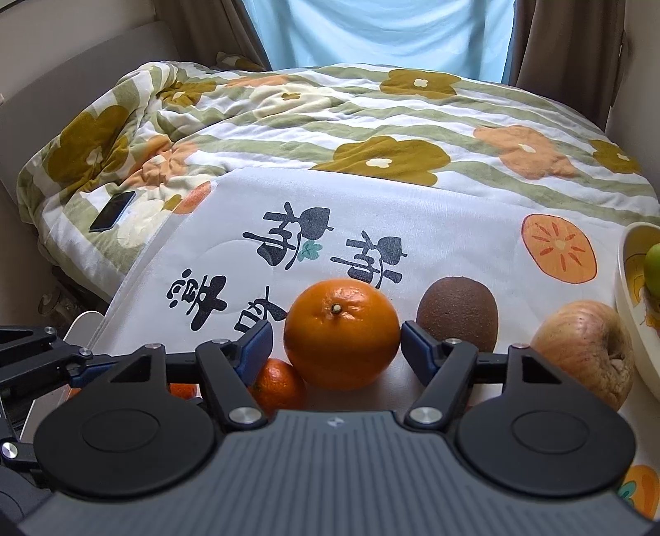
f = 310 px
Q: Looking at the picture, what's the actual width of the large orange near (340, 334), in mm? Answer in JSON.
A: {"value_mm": 49}
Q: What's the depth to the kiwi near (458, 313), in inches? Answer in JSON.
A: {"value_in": 5.9}
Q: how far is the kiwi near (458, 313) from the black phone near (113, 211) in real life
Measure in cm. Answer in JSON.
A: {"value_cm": 74.4}
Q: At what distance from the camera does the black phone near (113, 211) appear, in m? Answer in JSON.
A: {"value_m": 0.588}
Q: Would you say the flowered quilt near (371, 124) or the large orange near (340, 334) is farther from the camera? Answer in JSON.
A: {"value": "flowered quilt"}
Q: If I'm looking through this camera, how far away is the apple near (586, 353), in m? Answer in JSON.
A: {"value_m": 0.098}
